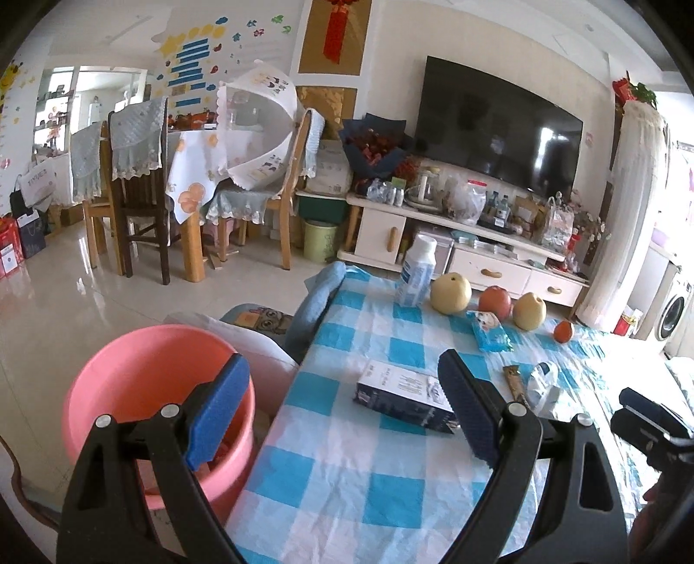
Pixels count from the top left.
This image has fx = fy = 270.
the white bottle at (420, 259) est. width: 5.6 cm.
camera-to-white bottle at (420, 259) distance: 45.0 cm.
the red apple at (495, 300) to the small orange at (564, 328) straight line: 20.7 cm.
